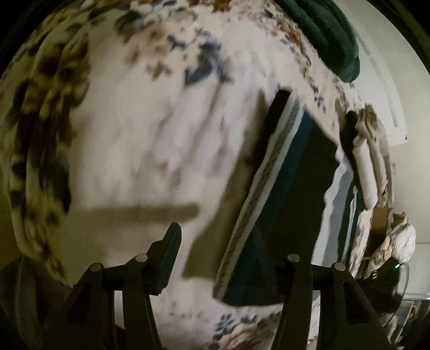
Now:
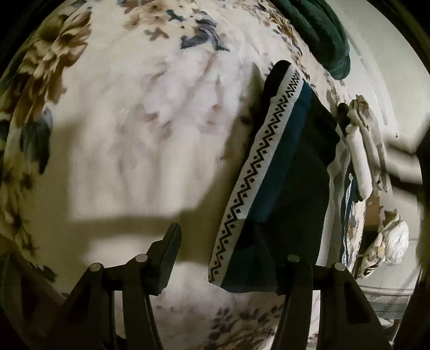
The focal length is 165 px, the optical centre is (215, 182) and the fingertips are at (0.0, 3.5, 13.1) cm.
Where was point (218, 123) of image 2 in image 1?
[222, 166]
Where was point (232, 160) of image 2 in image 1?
[234, 202]
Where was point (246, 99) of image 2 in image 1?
[250, 135]
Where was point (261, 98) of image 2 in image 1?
[261, 137]
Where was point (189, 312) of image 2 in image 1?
[196, 317]
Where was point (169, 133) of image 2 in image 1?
[179, 180]
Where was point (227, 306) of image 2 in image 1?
[229, 312]
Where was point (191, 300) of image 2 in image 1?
[198, 308]
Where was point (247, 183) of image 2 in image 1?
[246, 218]
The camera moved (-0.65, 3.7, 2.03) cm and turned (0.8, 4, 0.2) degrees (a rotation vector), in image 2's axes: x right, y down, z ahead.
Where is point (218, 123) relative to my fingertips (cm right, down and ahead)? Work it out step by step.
Match in image 1: (222, 166)
Lens distortion: small
Without the rotation = (222, 166) rotated by (-0.8, -4, -0.2) degrees = (210, 168)
Parallax in y = 168 - 123 = 45 px
Pixels from centre = 168 - 182 = -14 px
Depth = (focal length * move down - pixels from centre * move ahead) / parallax = (165 * 3.7 - (-14) * 2.03) / 45 = (610.5 - (-28.42)) / 45 = 638.92 / 45 = 14.2 cm
Right of the camera ~ 0.3 cm
Down from the camera ~ -5.3 cm
From the fingertips = (right, down, depth) - fingertips = (0.3, -5.3, 14.2) - (0.0, 3.5, 13.1) = (0.3, -8.8, 1.1) cm
Between the fingers? no
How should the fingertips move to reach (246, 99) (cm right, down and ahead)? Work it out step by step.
Match in image 1: (250, 135)
Lens distortion: too large to triangulate
Depth ~ 15.6 cm
Right of the camera ~ 3.3 cm
Down from the camera ~ -8.7 cm
From the fingertips = (right, down, depth) - fingertips = (3.3, -8.7, 15.6) - (0.0, 3.5, 13.1) = (3.3, -12.2, 2.5) cm
Between the fingers? no
